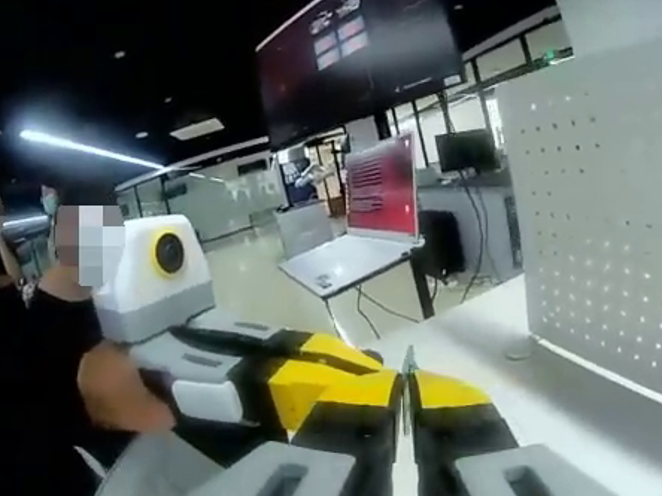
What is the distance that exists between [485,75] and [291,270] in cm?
439.6

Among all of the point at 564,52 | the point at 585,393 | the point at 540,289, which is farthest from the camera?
the point at 564,52

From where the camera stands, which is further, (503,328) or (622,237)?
(503,328)

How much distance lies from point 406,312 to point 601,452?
2.18 m

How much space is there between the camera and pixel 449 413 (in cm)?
7.3

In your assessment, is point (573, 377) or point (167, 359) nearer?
point (167, 359)

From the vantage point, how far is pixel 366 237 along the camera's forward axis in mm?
863

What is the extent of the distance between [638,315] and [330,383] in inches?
12.45

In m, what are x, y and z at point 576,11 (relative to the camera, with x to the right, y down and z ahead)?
(1.973, -2.048, 1.484)

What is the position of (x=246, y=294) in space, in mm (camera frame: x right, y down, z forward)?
(-1062, 577, 3820)

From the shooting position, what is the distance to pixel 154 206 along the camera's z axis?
18.791 feet

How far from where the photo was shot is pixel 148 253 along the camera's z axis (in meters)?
0.15

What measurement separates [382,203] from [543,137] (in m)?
0.51

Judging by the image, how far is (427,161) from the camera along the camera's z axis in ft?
15.54

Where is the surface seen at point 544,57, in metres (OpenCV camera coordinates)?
(2.440, -2.292, 2.595)

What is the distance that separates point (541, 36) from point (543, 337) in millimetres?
3996

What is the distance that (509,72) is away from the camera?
10.656ft

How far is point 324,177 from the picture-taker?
15.521ft

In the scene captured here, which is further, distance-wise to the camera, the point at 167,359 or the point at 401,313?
the point at 401,313

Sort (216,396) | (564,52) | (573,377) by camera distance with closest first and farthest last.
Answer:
(216,396) → (573,377) → (564,52)

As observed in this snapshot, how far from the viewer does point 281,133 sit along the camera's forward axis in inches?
33.35

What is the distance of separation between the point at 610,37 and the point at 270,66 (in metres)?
2.67

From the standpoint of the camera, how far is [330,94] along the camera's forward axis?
67.9 cm
